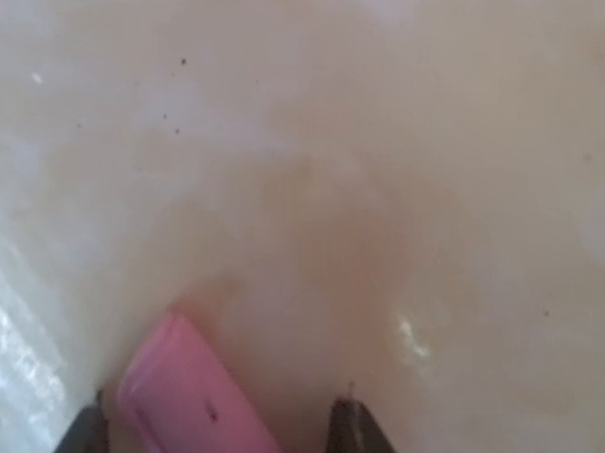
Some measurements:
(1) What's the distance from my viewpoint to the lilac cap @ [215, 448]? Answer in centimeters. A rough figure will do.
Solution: 10 centimeters
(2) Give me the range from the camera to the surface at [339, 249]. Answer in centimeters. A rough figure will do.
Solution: 10 centimeters
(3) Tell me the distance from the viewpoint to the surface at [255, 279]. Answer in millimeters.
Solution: 97 millimeters
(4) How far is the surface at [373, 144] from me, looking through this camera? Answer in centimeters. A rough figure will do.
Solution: 9 centimeters
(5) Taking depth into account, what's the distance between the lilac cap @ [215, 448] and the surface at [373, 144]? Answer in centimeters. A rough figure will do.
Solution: 5 centimeters
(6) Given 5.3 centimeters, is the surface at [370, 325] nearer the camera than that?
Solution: No
